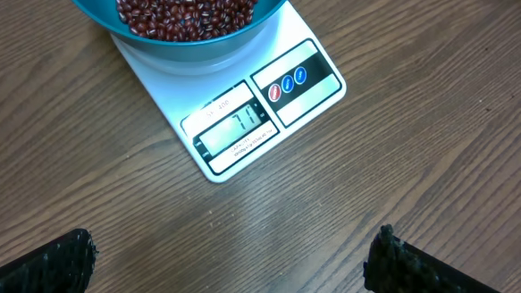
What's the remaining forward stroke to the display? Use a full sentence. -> Moving straight along its axis, the tool tip reaches the level of the display after 16.1 cm.
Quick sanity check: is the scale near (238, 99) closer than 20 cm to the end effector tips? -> Yes
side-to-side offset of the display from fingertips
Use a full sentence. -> With respect to the gripper tips, the lateral displacement of the display is 0.5 cm to the right.
